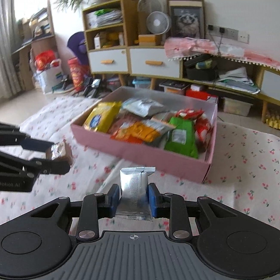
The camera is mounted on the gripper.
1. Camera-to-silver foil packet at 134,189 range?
5.1 inches
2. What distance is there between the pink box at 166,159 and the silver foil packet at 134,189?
4.3 inches
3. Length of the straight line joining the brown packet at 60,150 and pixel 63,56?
77.5 inches
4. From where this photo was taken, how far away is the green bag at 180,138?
9.4 inches
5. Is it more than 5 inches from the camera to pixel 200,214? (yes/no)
No
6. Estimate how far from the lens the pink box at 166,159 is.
9.0 inches
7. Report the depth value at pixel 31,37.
66.2 inches
